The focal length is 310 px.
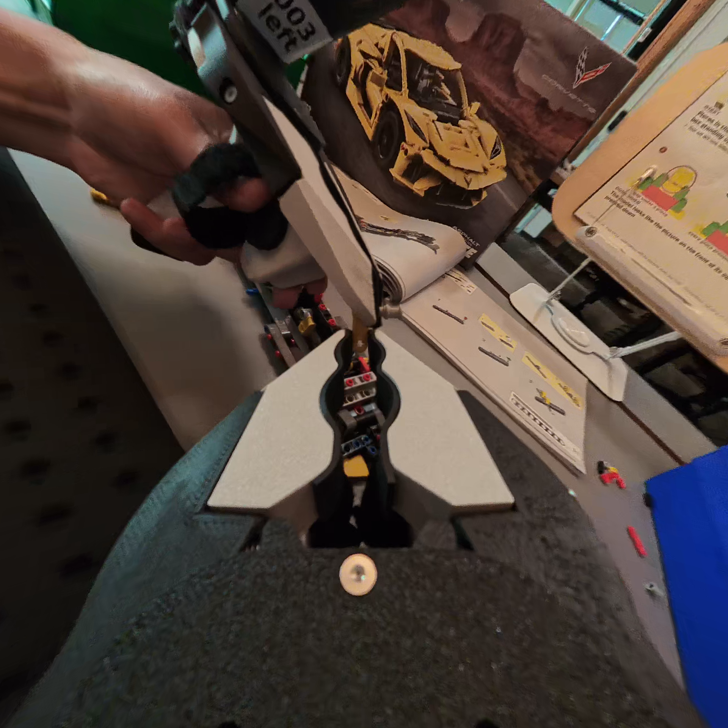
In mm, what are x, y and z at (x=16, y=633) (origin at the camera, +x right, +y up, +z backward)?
(-113, -88, -100)

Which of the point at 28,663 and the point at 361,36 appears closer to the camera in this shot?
the point at 28,663

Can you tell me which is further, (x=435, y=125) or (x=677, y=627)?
(x=435, y=125)

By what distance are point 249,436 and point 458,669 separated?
0.06m

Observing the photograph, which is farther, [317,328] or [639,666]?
[317,328]

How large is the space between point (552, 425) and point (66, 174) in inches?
20.12

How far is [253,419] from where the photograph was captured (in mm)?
84

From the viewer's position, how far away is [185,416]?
181mm

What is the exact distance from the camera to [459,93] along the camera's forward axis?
1.275 feet

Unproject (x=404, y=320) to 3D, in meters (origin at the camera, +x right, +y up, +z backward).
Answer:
(0.044, 0.048, -0.336)

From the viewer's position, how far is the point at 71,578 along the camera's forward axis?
11.2cm

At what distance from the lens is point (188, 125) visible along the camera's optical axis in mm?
142

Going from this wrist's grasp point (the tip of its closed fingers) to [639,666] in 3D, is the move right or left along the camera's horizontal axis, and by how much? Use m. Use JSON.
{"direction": "right", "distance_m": 0.040}

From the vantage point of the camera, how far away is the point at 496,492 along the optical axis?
6.6 cm

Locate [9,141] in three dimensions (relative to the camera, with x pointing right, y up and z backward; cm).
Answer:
(-19.6, 12.3, -16.9)

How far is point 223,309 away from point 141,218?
0.09m

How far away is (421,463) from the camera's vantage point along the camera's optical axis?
0.07m

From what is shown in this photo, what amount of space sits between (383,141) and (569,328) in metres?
0.42

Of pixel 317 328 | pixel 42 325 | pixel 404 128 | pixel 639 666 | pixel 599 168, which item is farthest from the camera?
pixel 404 128

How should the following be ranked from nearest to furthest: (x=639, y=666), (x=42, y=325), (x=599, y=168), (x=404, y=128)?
(x=639, y=666) < (x=42, y=325) < (x=599, y=168) < (x=404, y=128)

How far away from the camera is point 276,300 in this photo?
7.17 inches

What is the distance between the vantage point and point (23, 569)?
4.26 inches

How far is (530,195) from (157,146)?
1.412 ft

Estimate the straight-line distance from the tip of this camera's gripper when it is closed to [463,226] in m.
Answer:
0.39

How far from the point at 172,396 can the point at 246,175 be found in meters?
0.13

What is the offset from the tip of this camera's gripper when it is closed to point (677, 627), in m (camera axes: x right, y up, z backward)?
(0.255, -0.229, -0.095)

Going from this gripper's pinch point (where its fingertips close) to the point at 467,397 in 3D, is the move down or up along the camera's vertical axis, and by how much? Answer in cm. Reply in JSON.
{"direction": "down", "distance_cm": 2.5}
